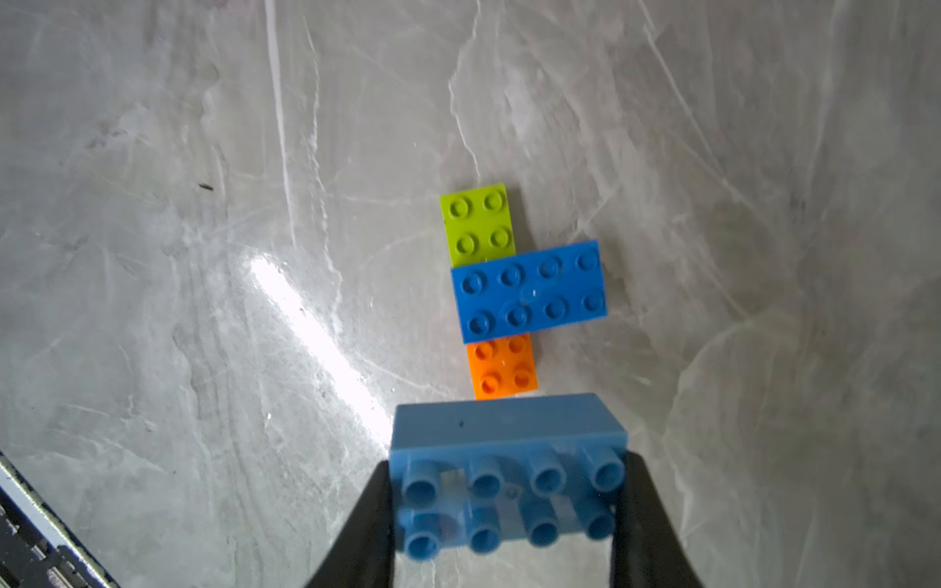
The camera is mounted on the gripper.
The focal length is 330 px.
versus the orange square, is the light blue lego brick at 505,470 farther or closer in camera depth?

closer

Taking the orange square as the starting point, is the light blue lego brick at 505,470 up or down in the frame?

down

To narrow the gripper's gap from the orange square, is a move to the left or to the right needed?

right

